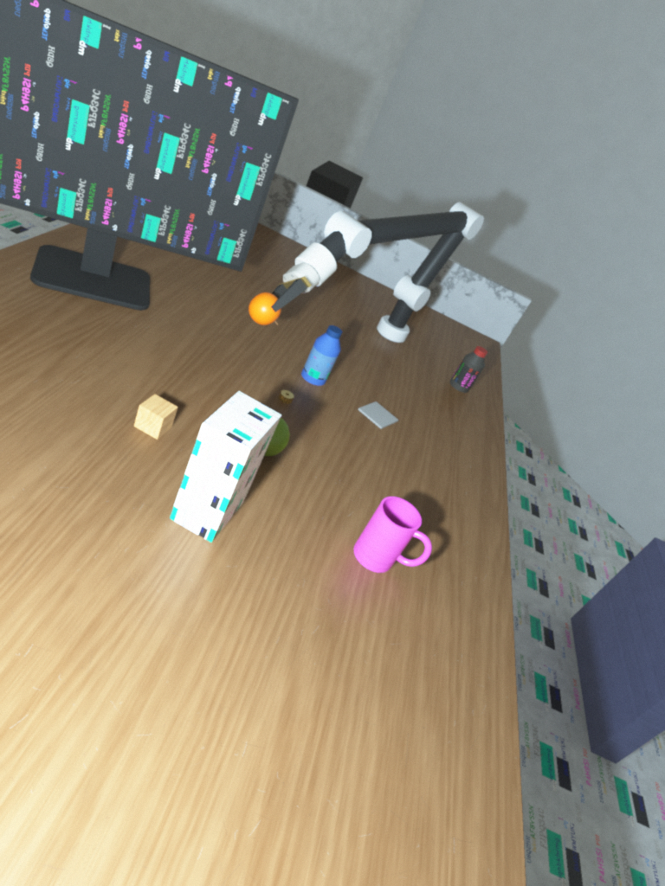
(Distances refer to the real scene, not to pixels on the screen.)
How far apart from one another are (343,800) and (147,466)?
0.511 meters

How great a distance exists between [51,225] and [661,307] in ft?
10.397

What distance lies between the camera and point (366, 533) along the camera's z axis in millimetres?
898

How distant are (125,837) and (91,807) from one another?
0.133 ft

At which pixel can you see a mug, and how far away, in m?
(390, 536), 0.867 m

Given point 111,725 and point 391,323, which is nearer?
point 111,725

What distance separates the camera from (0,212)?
10.299 feet

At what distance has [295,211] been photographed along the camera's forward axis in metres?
1.829

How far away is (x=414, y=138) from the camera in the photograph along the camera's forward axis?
13.423 ft

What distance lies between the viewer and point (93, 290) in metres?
1.180

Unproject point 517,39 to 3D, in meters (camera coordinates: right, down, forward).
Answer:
(1.053, -2.301, 3.448)

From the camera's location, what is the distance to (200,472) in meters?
0.773

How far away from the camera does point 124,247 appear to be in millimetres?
1390

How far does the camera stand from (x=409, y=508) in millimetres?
907

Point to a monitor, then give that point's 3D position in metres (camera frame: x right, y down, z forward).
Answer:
(129, 146), at (-0.363, -0.531, 1.084)

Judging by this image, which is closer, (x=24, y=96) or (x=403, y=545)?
(x=403, y=545)

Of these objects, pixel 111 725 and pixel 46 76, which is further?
pixel 46 76

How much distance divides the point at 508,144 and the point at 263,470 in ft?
10.898

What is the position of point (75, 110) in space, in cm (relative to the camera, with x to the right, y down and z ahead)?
(-43.7, -56.6, 103.0)
